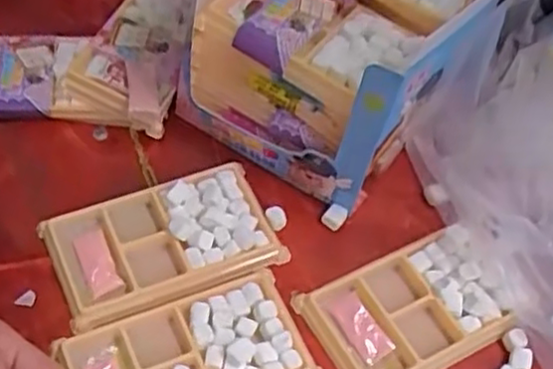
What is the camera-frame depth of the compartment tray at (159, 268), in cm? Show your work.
Opposite edges: (57, 278), (261, 208)
True size across the line of sight ≈ 13.3 cm
Apparent size = √((261 − 57)² + (278 − 208)²) = 216 px
Focal length ≈ 700 px
Depth = focal length × true size / apparent size = 700 × 13.3 / 216 = 43.1 cm
